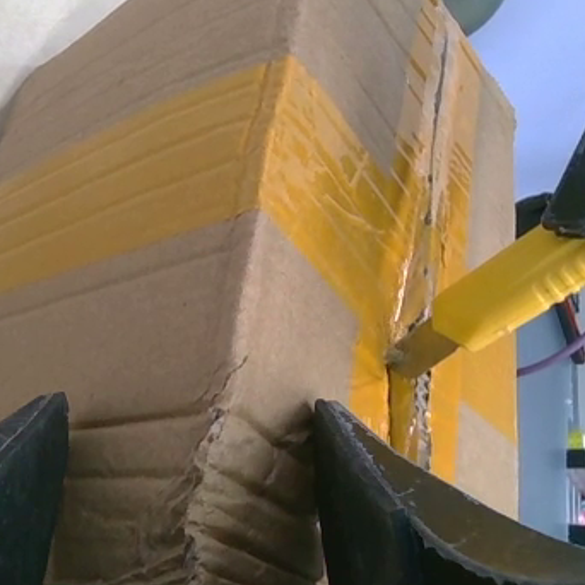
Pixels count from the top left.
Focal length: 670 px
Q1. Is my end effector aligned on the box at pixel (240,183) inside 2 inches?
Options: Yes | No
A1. Yes

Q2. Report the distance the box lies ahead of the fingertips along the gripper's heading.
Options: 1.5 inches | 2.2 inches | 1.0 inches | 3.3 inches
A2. 1.5 inches

